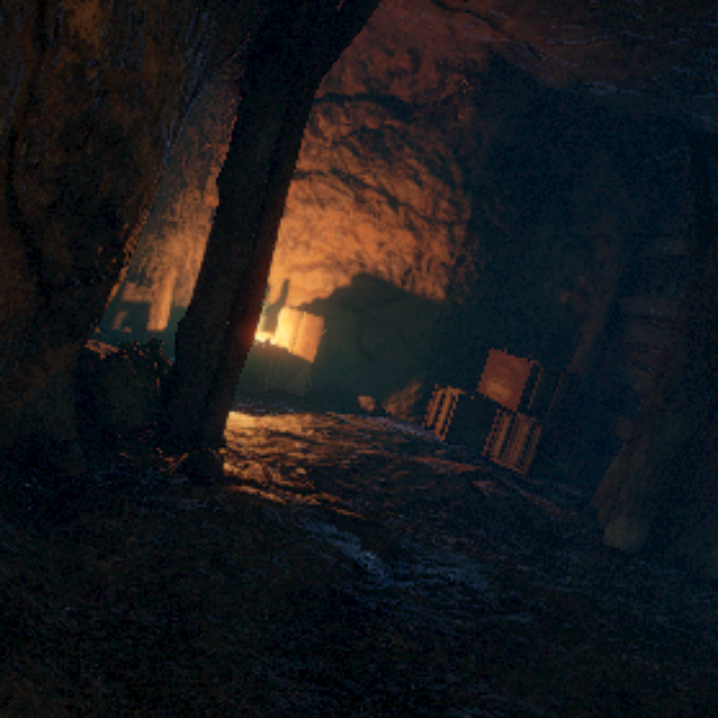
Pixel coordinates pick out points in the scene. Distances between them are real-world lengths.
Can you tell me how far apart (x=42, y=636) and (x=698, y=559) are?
6.40m

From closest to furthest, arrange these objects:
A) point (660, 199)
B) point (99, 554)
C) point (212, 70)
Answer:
point (99, 554) → point (212, 70) → point (660, 199)

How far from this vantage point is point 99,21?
388 cm

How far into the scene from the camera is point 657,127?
10.9 m

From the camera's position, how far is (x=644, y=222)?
35.9 feet

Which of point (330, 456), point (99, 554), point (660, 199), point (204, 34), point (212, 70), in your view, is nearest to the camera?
point (99, 554)

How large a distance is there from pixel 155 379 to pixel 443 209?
5.72 metres

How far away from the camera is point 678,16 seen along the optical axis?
7.55m

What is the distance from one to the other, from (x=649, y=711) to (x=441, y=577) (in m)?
1.43

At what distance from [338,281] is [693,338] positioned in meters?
5.11

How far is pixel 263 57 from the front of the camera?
6.10 meters

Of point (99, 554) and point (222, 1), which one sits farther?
point (222, 1)

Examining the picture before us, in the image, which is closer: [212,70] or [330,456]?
[212,70]

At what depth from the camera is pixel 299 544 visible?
4.99m

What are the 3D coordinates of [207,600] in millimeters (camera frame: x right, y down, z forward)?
(-761, 1210, 3955)

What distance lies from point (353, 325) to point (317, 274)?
0.88m

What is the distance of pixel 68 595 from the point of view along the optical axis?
11.8 feet

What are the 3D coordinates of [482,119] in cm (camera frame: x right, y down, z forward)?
(146, -291, 1072)

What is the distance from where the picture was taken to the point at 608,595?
6.16 metres

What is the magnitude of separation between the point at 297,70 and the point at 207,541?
12.1 feet

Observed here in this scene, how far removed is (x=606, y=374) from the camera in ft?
37.5

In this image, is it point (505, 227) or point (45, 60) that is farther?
point (505, 227)

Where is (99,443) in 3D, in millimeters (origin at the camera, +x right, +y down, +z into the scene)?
(-2020, 664, 6140)
